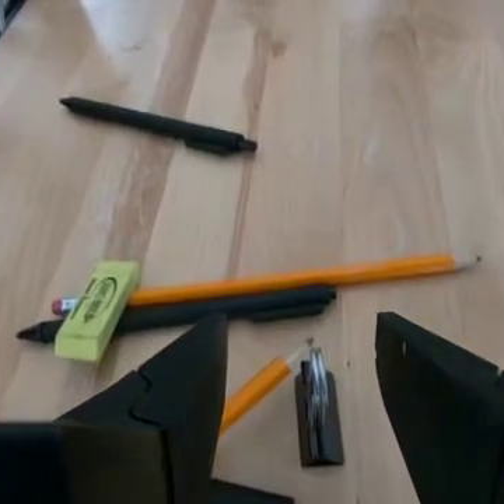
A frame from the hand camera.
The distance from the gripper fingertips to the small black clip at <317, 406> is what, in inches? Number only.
2.3
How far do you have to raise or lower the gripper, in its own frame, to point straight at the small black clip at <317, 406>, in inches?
down 1.9
